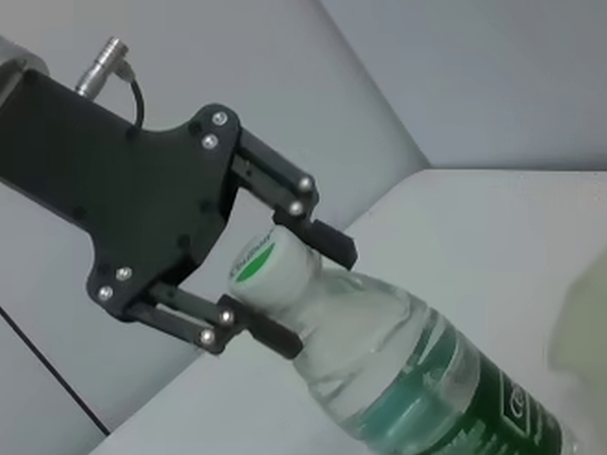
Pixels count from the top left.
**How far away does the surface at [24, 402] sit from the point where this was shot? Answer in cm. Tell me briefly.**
It's roughly 88.3 cm from the lens.

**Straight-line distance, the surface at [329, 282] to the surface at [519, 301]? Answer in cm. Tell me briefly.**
The distance is about 27.6 cm.

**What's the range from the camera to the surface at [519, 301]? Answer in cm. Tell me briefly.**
Roughly 69.3 cm from the viewpoint.

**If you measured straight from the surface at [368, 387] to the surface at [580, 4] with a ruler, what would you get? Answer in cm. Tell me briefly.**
That's roughly 34.9 cm.

